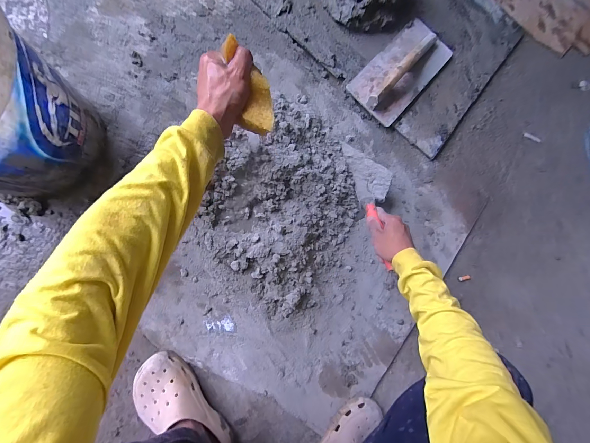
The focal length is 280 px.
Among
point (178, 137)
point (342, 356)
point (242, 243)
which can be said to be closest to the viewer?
point (178, 137)

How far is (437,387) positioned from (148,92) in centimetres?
79.0

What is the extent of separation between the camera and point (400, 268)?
1.553ft

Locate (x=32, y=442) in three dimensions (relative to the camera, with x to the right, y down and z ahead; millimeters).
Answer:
(-146, 123, 155)

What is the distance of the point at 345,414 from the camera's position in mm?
617

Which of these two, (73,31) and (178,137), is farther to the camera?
(73,31)

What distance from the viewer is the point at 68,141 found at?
49.4 centimetres

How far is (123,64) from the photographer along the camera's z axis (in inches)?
25.16

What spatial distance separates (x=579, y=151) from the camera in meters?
0.808

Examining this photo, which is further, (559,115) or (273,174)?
(559,115)

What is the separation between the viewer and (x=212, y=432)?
54.0cm

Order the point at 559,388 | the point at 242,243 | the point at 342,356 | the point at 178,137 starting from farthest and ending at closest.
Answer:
the point at 559,388 > the point at 342,356 > the point at 242,243 > the point at 178,137

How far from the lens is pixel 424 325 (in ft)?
1.373

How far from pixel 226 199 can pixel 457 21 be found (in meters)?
0.822

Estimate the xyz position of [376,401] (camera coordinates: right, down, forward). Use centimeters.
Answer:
(19.3, 42.8, 66.1)

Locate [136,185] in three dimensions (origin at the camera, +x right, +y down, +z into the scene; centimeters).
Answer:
(-15.3, -3.5, 26.8)

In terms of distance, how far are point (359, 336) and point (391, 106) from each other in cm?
58.0

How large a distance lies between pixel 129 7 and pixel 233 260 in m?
0.644

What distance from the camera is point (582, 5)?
0.840 metres

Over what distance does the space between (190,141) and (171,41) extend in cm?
52.6

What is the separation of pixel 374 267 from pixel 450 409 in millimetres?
361

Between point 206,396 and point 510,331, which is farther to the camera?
point 510,331

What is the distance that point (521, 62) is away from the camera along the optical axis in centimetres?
80.5
